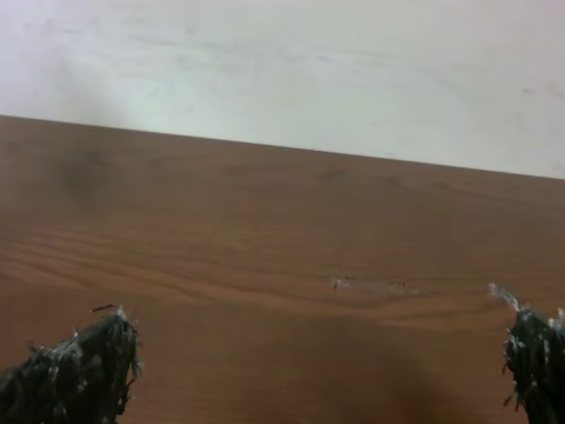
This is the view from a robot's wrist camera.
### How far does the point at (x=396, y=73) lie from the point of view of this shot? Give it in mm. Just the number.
539

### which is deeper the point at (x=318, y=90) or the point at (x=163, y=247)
point at (x=318, y=90)

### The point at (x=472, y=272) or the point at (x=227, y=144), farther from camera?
point at (x=227, y=144)

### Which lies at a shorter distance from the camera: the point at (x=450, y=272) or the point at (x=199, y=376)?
point at (x=199, y=376)

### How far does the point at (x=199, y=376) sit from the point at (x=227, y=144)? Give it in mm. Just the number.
407

